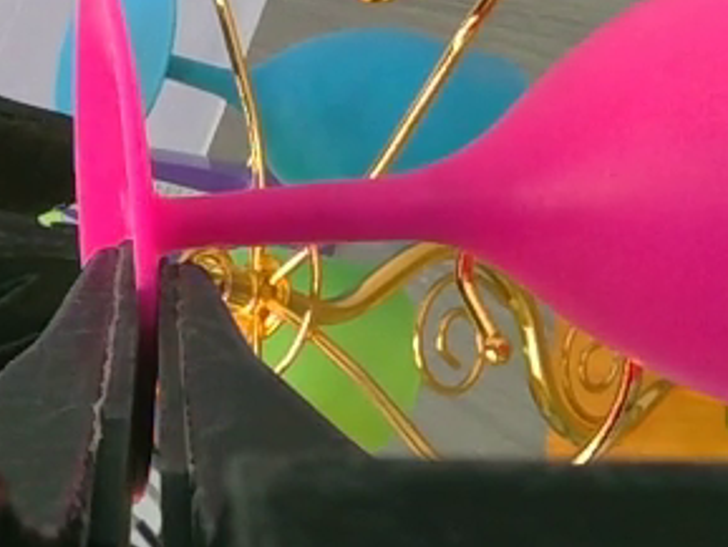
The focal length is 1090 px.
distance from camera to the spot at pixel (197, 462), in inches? ~3.0 inches
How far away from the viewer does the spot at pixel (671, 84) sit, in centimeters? ~15.5 centimeters
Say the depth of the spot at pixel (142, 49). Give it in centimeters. ~32.9 centimeters
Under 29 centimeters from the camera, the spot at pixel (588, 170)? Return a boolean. True
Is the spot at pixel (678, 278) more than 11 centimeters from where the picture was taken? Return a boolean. True
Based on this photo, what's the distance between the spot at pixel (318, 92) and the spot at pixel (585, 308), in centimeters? ~23.3 centimeters
